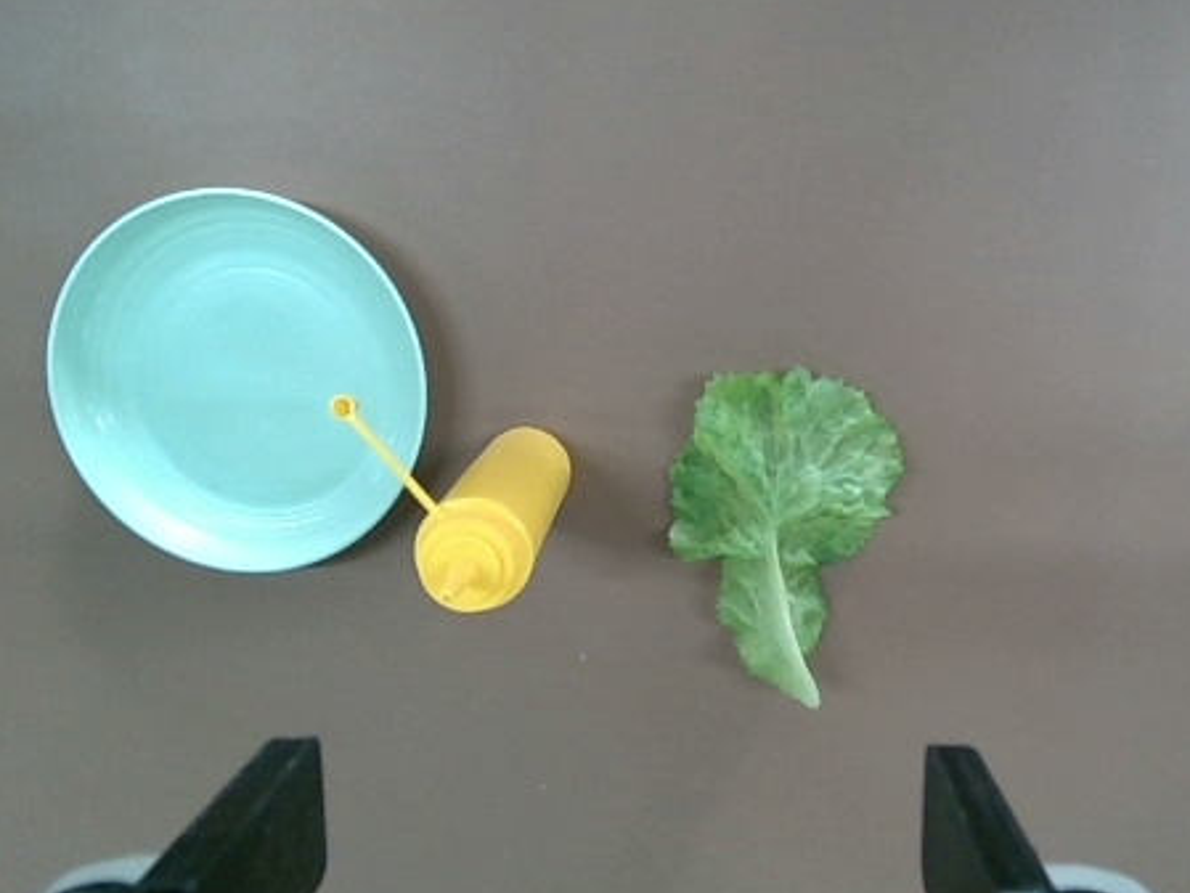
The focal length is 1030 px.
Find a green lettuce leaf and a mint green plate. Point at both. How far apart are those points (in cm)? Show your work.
Green lettuce leaf: pixel (785, 472), depth ≈ 52.3 cm
Mint green plate: pixel (213, 319), depth ≈ 53.3 cm
Offset across the image ≈ 30.8 cm
Depth offset = 53.3 - 52.3 = 1.0 cm
Straight-line distance = sqrt(offset across the image^2 + depth offset^2) = sqrt(30.8^2 + 1.0^2) = 30.8 cm
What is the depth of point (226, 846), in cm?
12.0
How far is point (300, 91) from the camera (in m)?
0.52
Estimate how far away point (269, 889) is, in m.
0.13
